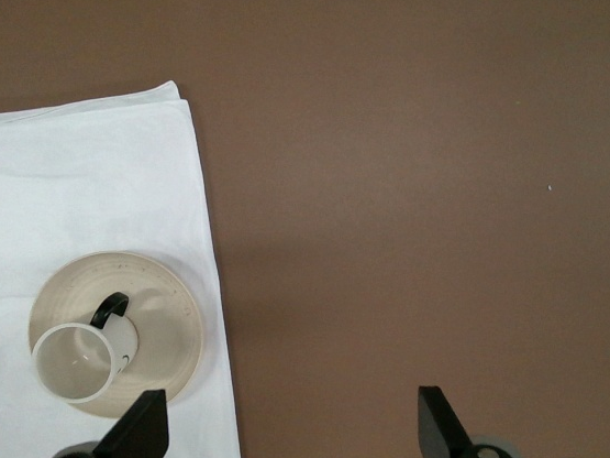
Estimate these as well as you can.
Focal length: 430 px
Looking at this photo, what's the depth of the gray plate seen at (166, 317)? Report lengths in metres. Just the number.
0.580

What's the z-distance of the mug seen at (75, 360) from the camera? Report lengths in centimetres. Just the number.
57.7

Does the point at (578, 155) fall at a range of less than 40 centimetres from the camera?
No.

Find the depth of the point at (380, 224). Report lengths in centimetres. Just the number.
58.8

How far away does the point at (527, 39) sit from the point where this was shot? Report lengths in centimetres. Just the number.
57.7

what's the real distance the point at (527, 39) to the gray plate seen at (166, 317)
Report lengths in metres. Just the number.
0.624

